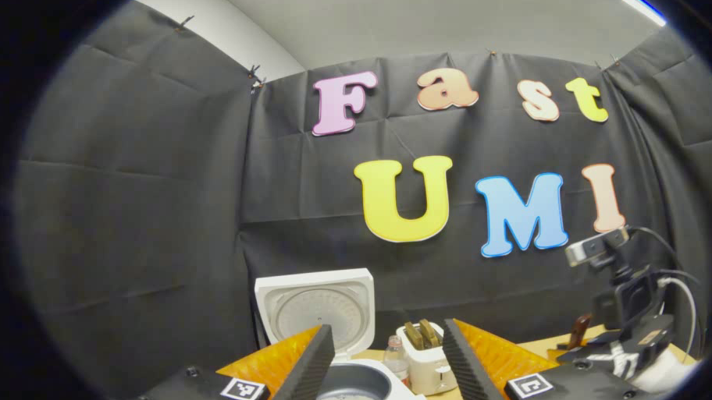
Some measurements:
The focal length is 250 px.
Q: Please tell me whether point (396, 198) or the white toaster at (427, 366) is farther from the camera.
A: Point (396, 198)
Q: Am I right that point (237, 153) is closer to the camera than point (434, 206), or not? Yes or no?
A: No
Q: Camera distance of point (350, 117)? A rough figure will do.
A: 1009 millimetres
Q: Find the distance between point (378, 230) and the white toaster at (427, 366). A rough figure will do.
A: 554 millimetres
